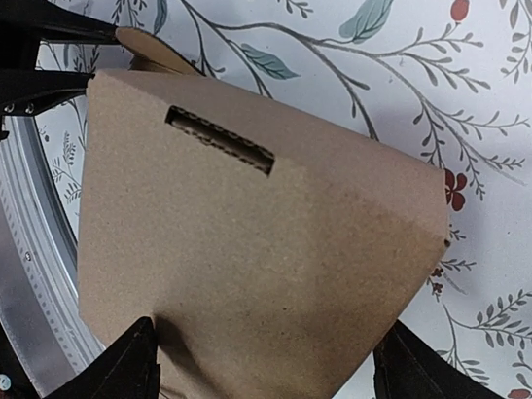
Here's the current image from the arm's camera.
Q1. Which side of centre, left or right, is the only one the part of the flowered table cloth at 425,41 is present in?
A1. right

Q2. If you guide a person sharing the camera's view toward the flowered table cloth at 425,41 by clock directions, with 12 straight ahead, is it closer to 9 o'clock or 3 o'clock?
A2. 3 o'clock

